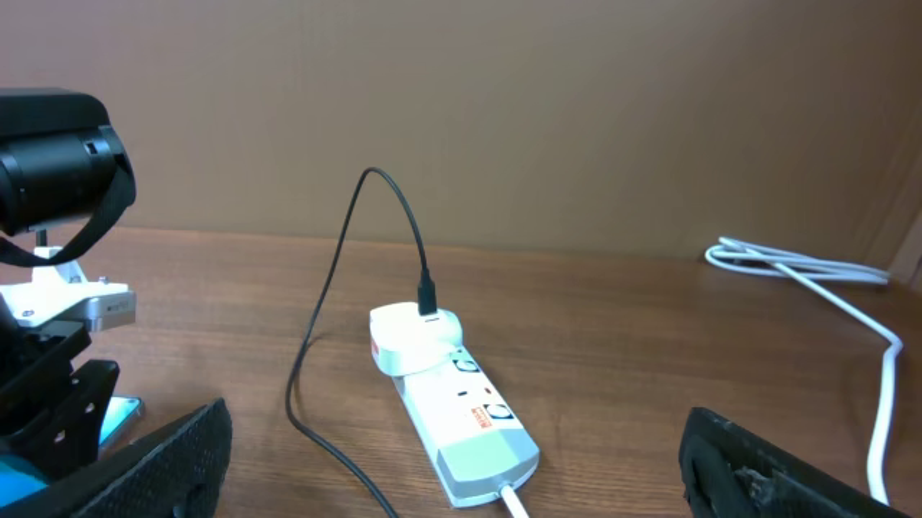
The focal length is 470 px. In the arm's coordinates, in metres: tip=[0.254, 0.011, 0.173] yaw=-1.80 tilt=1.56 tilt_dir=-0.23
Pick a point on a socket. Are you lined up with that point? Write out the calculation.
Socket: at (461, 417)
Going straight down, the gripper lands: below the image
Gap right in the image ≈ 0.012 m
Gap up in the image ≈ 0.170 m
Image right, in the arm's axes = (cos(yaw), sin(yaw)) = (cos(-1.80), sin(-1.80)) = (-0.227, -0.974)
Image up, in the arm's axes = (-sin(yaw), cos(yaw)) = (0.974, -0.227)
Move = gap right × image right + gap up × image up = 0.012 × (-0.227, -0.974) + 0.170 × (0.974, -0.227) = (0.163, -0.050) m
Goal = tip + move = (0.254, 0.011) + (0.163, -0.050) = (0.417, -0.039) m
Distance to move = √(0.163² + (-0.050)²) = 0.170 m
Lined up (within 0.02 m)? 0.170 ≥ 0.02, so no
